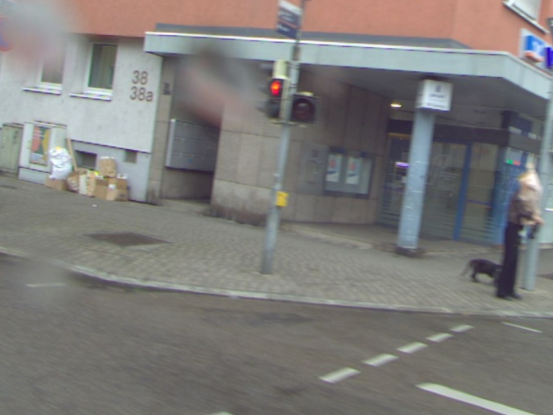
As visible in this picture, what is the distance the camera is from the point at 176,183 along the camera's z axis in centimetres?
1522

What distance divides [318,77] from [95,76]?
6463mm

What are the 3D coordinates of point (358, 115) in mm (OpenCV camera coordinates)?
(1884, -2025, 14603)

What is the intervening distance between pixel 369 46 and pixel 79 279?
6336mm

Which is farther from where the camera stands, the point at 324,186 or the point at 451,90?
the point at 324,186

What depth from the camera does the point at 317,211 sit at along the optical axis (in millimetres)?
14089

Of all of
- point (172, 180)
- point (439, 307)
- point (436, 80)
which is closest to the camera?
point (439, 307)

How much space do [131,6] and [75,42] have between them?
2.20m

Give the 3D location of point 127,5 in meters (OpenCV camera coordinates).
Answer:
(-3.28, -4.36, 14.90)

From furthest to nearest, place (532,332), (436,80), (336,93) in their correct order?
(336,93), (436,80), (532,332)

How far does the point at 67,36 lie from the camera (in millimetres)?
16010

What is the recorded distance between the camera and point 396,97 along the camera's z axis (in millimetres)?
14092

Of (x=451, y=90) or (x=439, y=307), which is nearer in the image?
(x=439, y=307)

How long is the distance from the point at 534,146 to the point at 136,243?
9410 mm

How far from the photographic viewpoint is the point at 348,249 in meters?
12.3

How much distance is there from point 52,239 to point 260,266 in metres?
3.13

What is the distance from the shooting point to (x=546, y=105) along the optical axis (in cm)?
1130

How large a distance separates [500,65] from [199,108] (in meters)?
7.64

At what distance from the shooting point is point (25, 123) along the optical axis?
677 inches

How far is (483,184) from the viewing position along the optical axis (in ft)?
61.0

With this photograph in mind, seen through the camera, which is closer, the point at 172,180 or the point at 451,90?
the point at 451,90

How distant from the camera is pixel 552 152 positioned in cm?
987

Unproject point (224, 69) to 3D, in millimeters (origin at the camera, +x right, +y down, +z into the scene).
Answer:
(-1104, -2936, 14487)
